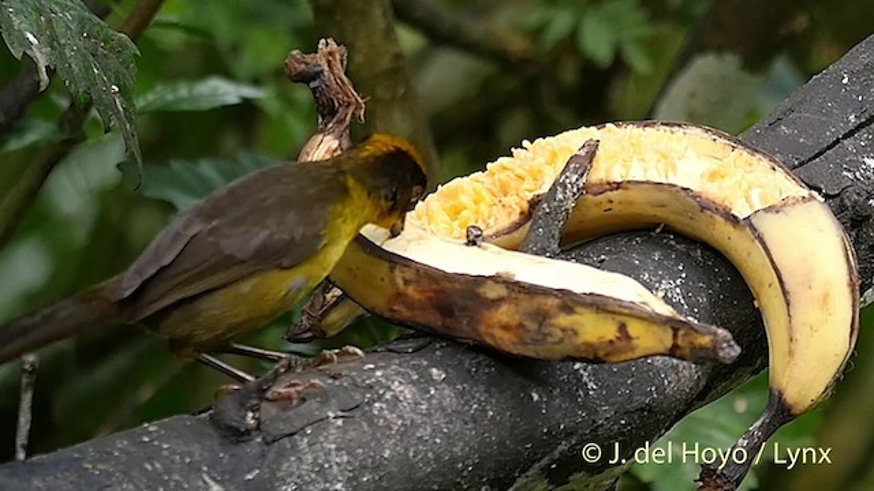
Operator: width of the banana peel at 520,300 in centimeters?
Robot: 4
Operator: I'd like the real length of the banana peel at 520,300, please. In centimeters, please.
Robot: 15
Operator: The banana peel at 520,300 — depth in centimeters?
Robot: 75
